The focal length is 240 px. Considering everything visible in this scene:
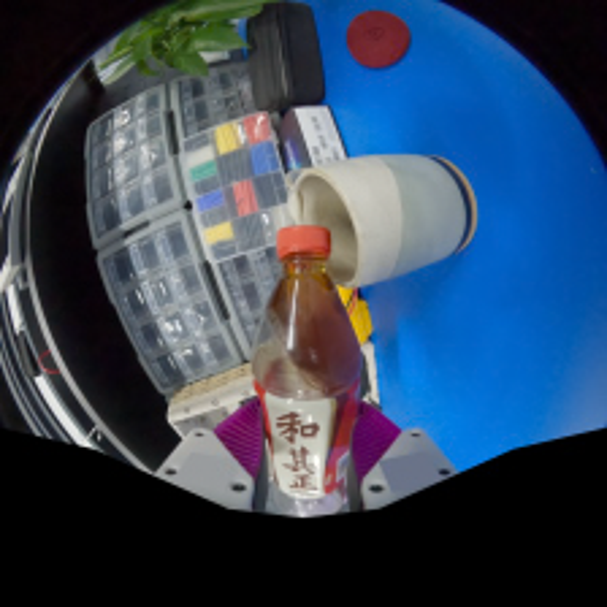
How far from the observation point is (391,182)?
103 mm

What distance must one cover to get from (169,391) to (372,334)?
1.200 feet

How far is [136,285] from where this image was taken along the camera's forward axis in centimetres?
29.9

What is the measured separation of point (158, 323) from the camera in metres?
0.328

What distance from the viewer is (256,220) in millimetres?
290

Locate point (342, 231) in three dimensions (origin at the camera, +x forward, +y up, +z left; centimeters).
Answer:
(16.6, 5.1, -2.7)

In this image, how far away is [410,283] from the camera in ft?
0.756

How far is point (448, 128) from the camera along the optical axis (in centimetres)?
10.8

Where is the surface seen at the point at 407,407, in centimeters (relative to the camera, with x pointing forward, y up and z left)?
(31.4, -16.3, -15.8)

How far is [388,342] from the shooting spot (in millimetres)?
315

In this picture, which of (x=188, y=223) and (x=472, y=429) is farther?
(x=188, y=223)

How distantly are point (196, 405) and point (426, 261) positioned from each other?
0.335 meters

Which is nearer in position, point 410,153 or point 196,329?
point 410,153

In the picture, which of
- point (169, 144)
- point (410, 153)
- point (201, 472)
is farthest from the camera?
point (169, 144)

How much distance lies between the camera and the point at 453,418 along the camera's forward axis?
0.692 feet

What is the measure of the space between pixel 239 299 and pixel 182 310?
9.5cm

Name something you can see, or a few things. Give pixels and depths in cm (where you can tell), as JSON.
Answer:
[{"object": "plastic drawers", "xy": [169, 204], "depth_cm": 28.4}, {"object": "cup", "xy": [388, 212], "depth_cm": 10.2}, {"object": "blue table", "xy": [516, 163]}, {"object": "bottle", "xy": [304, 380], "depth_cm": 9.3}, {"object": "orange cap", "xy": [304, 242]}]

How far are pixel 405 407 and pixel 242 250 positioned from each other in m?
0.337
